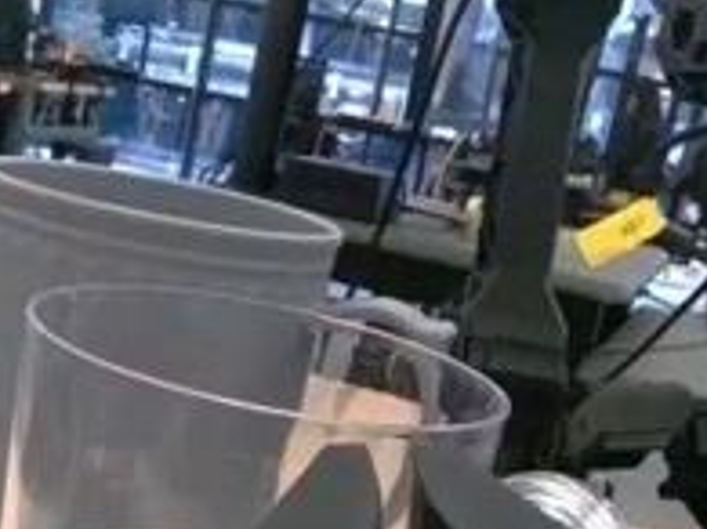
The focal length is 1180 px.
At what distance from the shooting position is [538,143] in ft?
2.299

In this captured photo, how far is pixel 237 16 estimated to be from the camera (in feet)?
17.604

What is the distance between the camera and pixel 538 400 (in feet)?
2.220

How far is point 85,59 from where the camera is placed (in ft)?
17.541

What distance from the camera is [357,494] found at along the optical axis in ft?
0.302

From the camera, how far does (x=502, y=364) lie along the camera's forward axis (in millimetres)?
673

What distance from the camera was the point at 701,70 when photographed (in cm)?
49.7
